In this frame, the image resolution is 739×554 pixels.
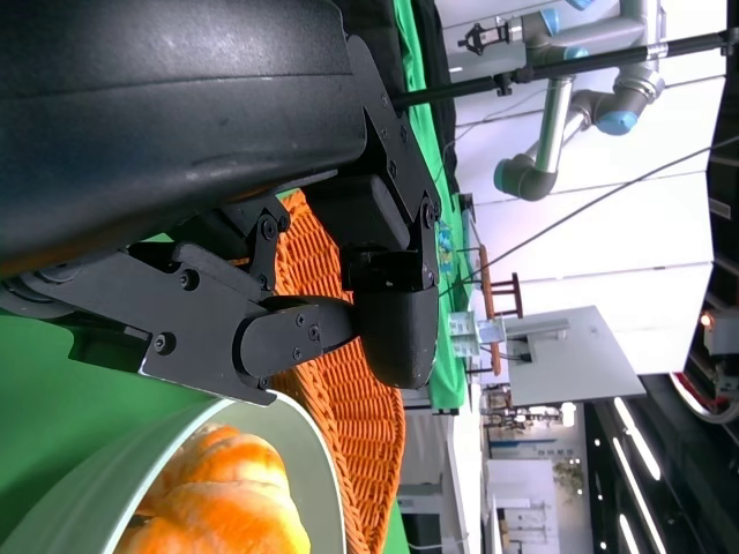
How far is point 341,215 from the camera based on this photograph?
11.5 cm

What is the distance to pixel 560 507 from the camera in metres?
4.654

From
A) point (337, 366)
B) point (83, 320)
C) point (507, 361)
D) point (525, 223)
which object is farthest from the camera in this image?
point (525, 223)

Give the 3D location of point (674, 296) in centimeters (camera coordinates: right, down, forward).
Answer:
(131.4, 7.7, 197.9)

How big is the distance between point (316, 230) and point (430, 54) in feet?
2.765

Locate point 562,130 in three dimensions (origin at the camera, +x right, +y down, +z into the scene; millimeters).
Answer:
(550, -438, 1334)

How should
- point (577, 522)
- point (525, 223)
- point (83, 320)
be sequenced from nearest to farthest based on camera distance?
1. point (83, 320)
2. point (525, 223)
3. point (577, 522)

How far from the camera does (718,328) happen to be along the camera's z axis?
337.9cm

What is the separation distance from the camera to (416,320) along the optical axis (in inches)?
5.07

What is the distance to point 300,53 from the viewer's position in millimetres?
75

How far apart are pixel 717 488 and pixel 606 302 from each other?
269.6cm

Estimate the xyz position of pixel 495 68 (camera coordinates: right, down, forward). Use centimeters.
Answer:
(39.6, -70.2, 150.3)

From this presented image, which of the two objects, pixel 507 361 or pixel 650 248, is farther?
pixel 650 248

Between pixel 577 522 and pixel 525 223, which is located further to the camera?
pixel 577 522

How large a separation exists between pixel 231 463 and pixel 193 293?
11.8cm

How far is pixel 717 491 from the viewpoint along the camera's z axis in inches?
138.54

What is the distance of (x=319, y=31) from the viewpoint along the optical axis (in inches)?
3.14

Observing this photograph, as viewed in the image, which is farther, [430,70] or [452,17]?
[452,17]

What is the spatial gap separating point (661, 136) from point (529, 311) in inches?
35.46

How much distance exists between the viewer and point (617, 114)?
4.792 ft

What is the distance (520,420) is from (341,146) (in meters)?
5.084

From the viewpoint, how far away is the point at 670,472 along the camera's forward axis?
4370 millimetres

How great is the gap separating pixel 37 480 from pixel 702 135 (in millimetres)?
2186
